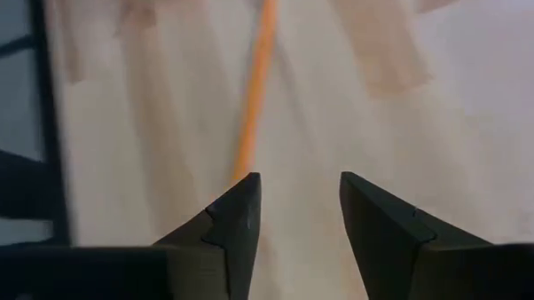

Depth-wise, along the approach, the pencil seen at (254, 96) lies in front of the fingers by 10 centimeters.
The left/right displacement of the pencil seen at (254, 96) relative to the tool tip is 3 centimeters to the left.
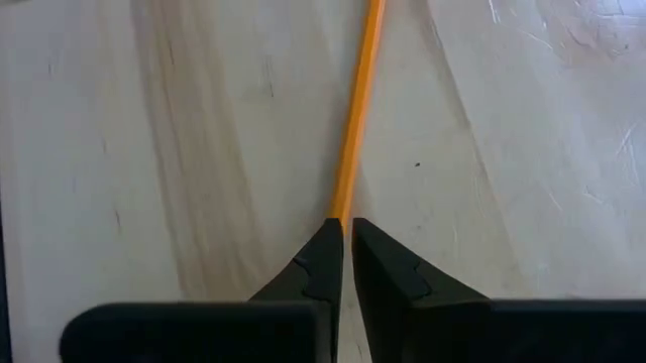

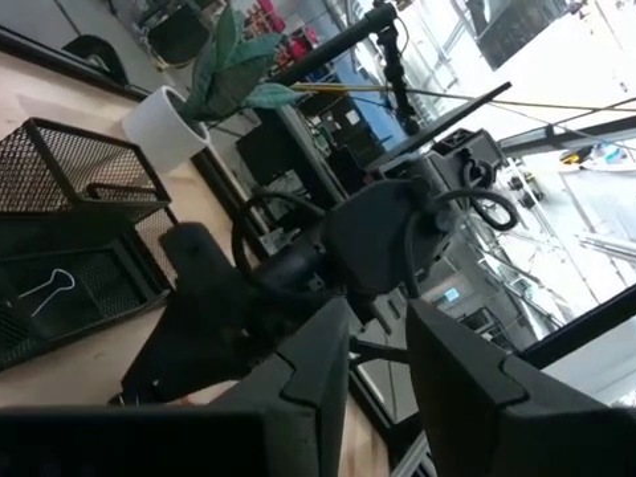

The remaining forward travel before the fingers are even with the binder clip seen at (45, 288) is 16 centimeters.
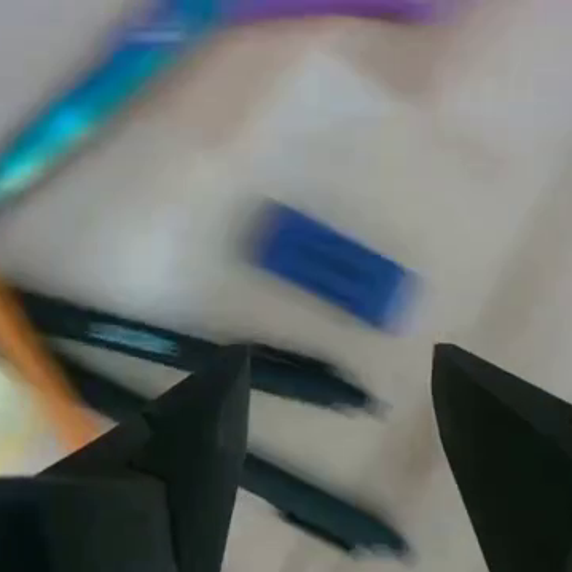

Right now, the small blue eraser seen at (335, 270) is 5 centimeters from the gripper tips.
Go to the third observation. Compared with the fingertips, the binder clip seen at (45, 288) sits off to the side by 21 centimeters to the left.
